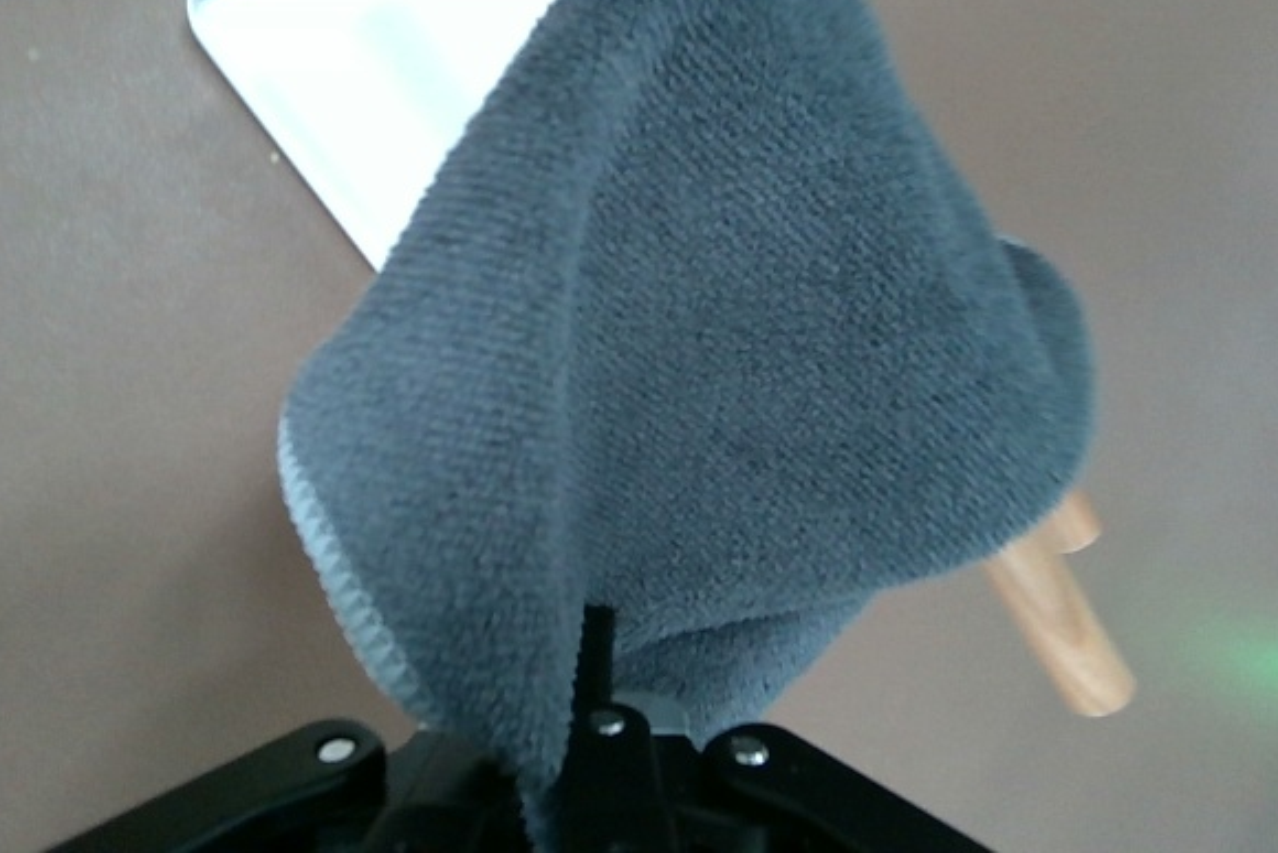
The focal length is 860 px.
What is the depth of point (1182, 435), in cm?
39.2
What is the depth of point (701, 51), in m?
0.118
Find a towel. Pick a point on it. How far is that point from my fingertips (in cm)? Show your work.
Where the fingertips would meet: pixel (568, 656), depth: about 16.4 cm
Towel: pixel (699, 362), depth: about 13.3 cm
Ahead = object depth - fingertip depth = 13.3 - 16.4 = -3.1 cm
Right of the fingertips: about 2.2 cm
Down from the fingertips: about -5.8 cm
Total distance = sqrt(ahead^2 + right^2 + down^2) = sqrt((-3.1)^2 + 2.2^2 + (-5.8)^2) = 6.9 cm
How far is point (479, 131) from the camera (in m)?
0.111
